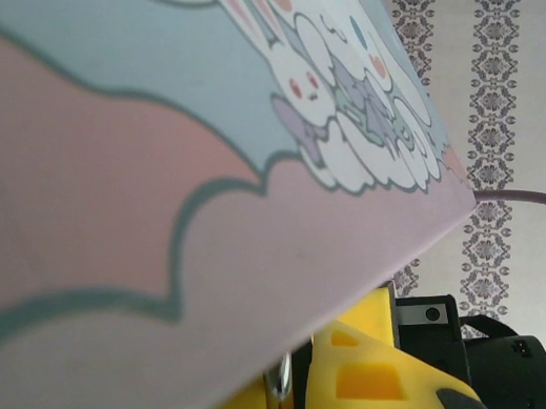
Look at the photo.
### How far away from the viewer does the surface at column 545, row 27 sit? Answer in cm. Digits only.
64.4

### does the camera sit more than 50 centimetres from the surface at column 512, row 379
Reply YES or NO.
NO

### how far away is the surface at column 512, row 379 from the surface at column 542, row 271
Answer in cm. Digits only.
49.3

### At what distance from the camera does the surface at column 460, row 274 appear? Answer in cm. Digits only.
64.3

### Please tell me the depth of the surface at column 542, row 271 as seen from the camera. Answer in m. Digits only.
0.620

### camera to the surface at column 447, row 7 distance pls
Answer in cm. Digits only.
67.7

